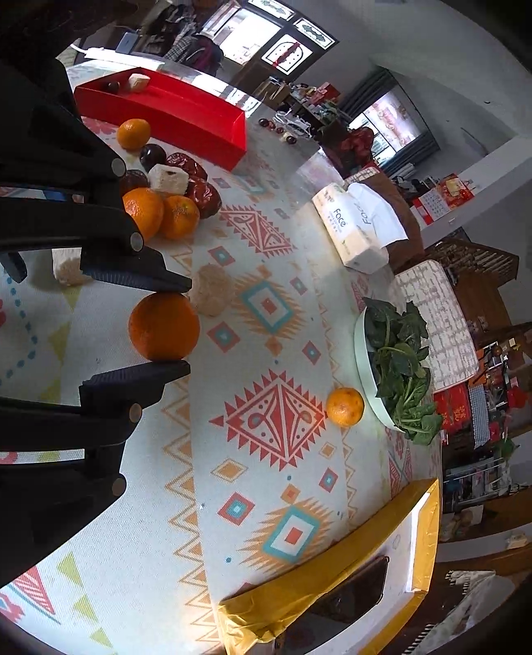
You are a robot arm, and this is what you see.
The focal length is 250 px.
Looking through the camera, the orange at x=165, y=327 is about 4 inches away.
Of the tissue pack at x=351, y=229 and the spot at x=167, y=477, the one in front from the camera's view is the spot at x=167, y=477.
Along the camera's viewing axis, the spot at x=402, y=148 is 174 inches out.
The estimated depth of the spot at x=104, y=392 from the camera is 3 inches.
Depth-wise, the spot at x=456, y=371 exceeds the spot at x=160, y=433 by 17 inches.
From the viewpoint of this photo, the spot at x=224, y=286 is 6 inches away.
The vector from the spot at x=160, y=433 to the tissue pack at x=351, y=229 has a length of 14 inches.
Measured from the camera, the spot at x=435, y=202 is 72 inches away.
